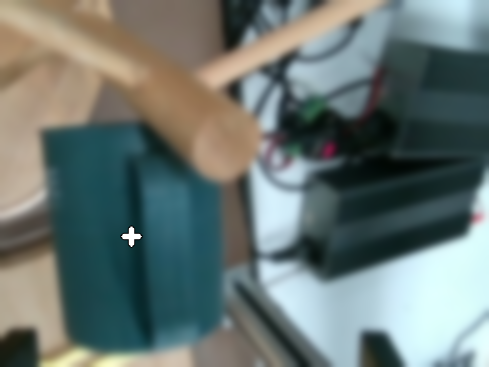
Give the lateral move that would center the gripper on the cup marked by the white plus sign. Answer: Left by 29mm.
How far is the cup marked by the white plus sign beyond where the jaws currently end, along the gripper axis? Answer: Approximately 48mm.
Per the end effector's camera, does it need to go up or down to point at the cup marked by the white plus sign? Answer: Up.
